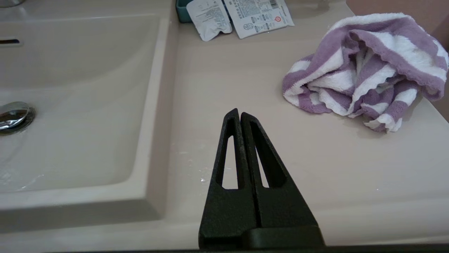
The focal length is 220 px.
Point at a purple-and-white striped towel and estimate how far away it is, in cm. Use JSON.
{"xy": [377, 60], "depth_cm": 27.0}
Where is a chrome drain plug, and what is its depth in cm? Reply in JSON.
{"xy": [18, 113], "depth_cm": 37.2}
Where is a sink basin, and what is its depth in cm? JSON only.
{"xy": [86, 63], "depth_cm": 40.3}
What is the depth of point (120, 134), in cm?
31.6
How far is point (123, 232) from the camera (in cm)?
22.4
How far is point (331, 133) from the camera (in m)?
0.281
